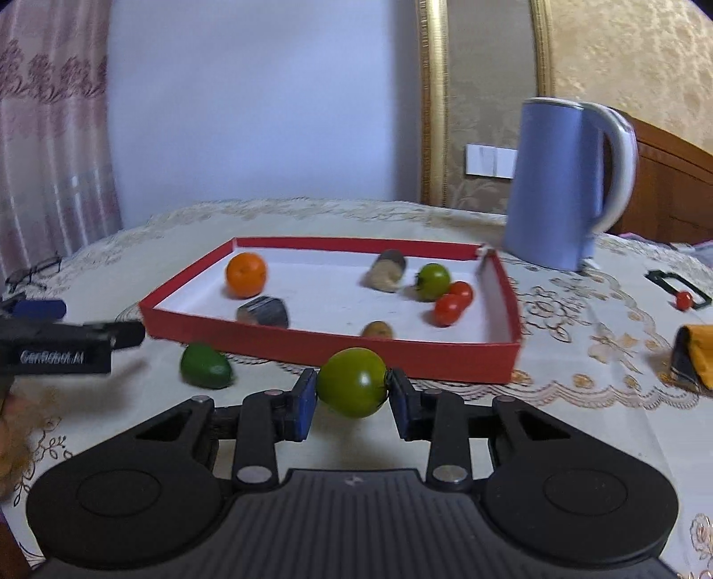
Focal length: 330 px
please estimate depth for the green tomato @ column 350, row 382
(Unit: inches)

From the viewpoint of this photo, the green tomato @ column 350, row 382 is 5 in away.

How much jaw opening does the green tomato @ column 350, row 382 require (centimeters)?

The breadth of the green tomato @ column 350, row 382 is about 3 cm.

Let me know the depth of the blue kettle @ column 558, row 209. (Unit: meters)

From the lens, the blue kettle @ column 558, row 209 is about 0.37 m away.

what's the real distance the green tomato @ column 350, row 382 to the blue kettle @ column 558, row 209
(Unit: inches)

Straight-line distance, the green tomato @ column 350, row 382 to the blue kettle @ column 558, row 209: 15 in.

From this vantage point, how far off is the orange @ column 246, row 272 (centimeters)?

The depth of the orange @ column 246, row 272 is 32 cm.

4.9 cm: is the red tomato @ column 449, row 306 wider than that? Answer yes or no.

No

